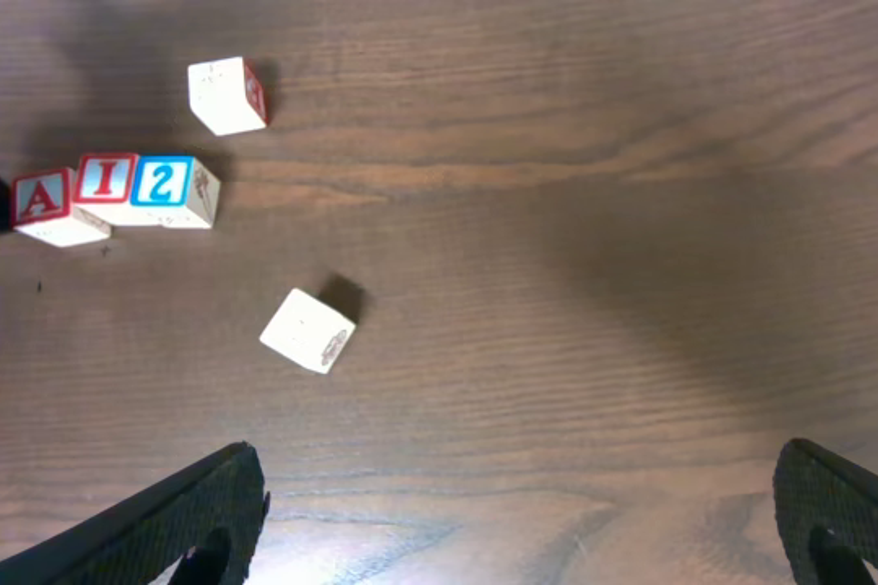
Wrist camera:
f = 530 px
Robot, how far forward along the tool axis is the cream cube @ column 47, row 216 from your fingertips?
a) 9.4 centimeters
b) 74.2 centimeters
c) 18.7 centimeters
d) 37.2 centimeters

c

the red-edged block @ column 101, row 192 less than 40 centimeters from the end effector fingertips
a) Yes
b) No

a

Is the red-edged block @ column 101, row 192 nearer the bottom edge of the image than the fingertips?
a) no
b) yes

a

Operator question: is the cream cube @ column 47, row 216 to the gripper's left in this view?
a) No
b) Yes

b

